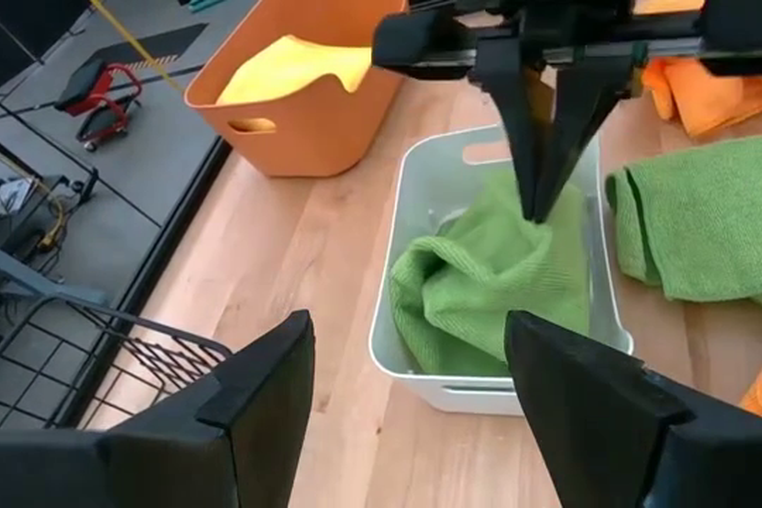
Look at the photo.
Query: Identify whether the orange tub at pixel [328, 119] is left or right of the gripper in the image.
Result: Left.
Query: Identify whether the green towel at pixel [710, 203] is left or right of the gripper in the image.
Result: Right.
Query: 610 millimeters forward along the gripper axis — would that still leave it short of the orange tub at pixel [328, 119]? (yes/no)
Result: No.
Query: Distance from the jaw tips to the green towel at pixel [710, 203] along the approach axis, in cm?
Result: 21.0 centimeters.
